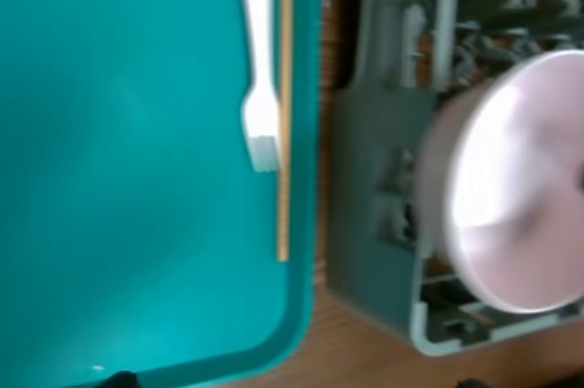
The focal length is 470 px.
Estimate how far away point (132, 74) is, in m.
0.274
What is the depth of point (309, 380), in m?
0.390
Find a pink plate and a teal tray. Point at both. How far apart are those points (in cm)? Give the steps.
Pink plate: at (531, 243), depth ≈ 26.2 cm
Teal tray: at (59, 203), depth ≈ 27.4 cm
Difference in the image plane ≈ 27.5 cm
Depth difference = 27.4 − 26.2 = 1.2 cm
Total distance = √(difference in the image plane² + depth difference²) = √(27.5² + 1.2²) = 27.5 cm
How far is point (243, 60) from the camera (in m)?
0.299
